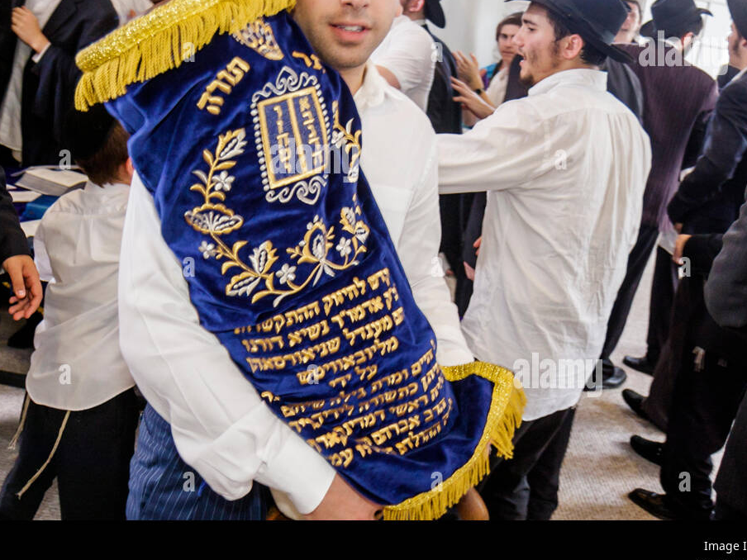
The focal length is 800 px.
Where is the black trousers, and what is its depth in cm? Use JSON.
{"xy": [701, 417], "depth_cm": 252.3}
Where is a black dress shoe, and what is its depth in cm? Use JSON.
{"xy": [665, 505], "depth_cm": 265.6}
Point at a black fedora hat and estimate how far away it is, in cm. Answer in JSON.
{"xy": [583, 5], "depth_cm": 210.7}
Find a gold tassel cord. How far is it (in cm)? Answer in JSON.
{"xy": [178, 30], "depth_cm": 120.0}
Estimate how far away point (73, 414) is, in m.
1.89
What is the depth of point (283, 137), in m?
1.25
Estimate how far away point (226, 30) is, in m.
1.23
